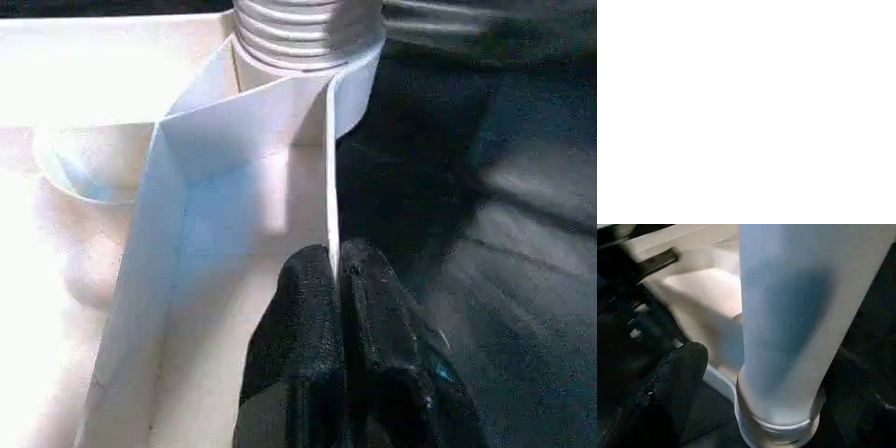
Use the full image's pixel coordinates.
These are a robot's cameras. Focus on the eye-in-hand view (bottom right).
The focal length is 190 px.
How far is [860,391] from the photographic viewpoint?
0.209 feet

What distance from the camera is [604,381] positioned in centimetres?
17.9

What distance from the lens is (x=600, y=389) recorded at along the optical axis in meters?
0.173

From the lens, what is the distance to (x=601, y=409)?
161 mm

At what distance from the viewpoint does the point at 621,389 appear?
0.175 metres

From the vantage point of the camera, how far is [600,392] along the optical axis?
0.171 meters

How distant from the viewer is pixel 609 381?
0.179 meters

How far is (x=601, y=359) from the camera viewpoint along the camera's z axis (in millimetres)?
194
